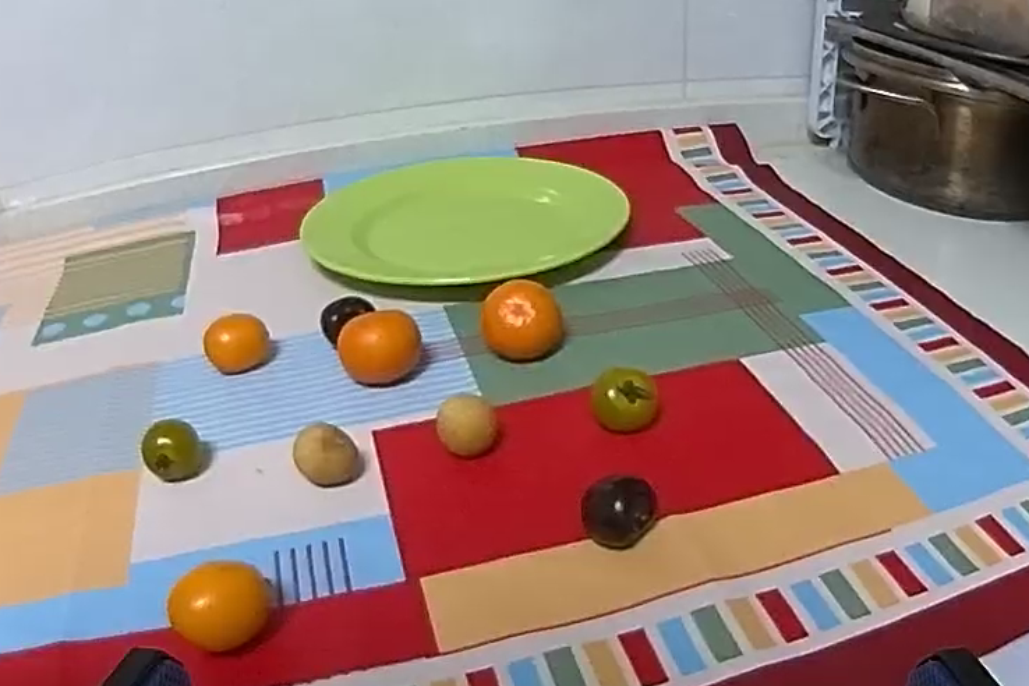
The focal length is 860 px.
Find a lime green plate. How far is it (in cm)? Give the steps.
Pixel: (463, 220)
Opposite edges: (301, 238), (627, 204)
Span in the image = sqrt((627 - 301)^2 + (238 - 204)^2) = 328 px
Actual span: about 22.0 cm
Distance from the camera = focal length * actual span / span in the image = 860 * 22.0 / 328 = 57.7 cm
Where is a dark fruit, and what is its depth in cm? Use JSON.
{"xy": [618, 505], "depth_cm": 31.8}
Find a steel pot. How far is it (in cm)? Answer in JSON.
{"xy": [927, 140], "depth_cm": 59.3}
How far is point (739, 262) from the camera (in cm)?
53.6
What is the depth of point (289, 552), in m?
0.33
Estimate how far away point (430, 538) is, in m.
0.33
